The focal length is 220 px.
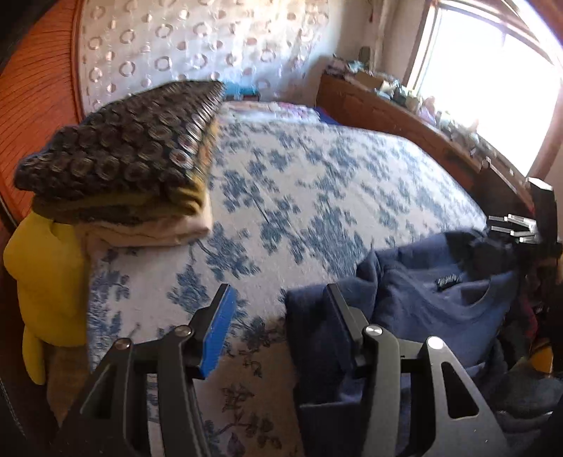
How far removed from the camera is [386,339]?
61 millimetres

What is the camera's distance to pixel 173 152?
12.7 cm

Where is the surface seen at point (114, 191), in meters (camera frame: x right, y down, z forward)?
(-0.124, -0.032, 0.125)

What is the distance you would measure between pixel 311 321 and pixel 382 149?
417 mm

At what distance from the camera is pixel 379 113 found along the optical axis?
141.1 cm

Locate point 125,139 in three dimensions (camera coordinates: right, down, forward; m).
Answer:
(-0.121, -0.074, 0.124)

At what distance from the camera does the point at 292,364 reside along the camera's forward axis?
12.6 cm

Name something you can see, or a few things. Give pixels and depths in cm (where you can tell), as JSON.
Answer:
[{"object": "cabinet", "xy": [405, 116], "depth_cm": 121.3}, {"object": "window", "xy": [493, 81]}, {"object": "curtain", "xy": [211, 46]}, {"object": "sweater", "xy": [422, 299], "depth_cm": 11.4}, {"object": "bed", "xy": [317, 183], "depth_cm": 26.6}, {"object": "soft toy", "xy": [46, 281]}]

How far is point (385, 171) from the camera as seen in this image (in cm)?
33.2

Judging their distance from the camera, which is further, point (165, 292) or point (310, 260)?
point (310, 260)

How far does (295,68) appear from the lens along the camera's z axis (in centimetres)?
166.5

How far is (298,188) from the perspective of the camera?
9.94 inches

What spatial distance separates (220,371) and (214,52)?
211.6 cm

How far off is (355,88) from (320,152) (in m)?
1.793

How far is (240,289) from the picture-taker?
15.8 centimetres

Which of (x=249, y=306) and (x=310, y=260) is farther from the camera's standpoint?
(x=310, y=260)

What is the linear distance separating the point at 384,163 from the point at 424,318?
32.1 centimetres

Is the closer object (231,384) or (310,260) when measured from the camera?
(231,384)
